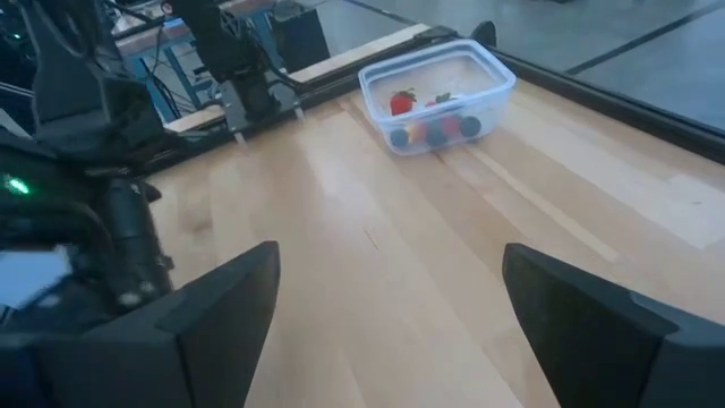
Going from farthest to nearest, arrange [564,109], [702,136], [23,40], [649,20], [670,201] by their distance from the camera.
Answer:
1. [649,20]
2. [23,40]
3. [564,109]
4. [702,136]
5. [670,201]

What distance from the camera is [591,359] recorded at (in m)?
0.073

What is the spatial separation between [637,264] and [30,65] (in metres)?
2.349

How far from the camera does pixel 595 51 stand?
229.0cm

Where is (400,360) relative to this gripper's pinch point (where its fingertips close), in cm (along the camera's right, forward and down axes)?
(1.8, 16.8, 10.2)

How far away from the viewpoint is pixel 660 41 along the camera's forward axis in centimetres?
219.3

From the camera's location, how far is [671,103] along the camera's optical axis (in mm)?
1760

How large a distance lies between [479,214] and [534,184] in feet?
0.226

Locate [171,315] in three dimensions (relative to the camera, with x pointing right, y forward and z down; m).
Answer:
(-0.033, 0.063, 0.020)

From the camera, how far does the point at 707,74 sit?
1.858 metres

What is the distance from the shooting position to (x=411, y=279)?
0.329 m

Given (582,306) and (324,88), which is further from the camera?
(324,88)

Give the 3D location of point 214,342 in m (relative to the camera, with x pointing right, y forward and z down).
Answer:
(-0.028, 0.069, 0.027)

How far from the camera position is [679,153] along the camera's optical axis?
35.9 centimetres

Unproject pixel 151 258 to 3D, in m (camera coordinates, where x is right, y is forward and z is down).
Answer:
(-0.150, 0.258, 0.040)

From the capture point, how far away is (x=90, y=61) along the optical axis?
0.265 m

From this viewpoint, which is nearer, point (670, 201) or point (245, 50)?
point (670, 201)

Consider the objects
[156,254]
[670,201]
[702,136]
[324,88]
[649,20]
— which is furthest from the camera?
[649,20]

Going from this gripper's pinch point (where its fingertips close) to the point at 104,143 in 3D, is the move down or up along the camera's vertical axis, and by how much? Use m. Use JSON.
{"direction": "up", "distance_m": 0.059}

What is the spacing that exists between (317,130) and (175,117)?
170.8 centimetres

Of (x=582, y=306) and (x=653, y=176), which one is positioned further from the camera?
(x=653, y=176)

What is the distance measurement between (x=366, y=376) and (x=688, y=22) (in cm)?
313.0

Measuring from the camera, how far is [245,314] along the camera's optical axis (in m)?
0.082

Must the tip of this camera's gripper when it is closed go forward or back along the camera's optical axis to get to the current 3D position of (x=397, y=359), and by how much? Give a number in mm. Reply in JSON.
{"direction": "forward", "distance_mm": 169}

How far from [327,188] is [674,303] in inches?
13.59

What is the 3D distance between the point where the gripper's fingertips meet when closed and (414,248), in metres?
0.250

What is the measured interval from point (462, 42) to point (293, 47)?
222.0 centimetres
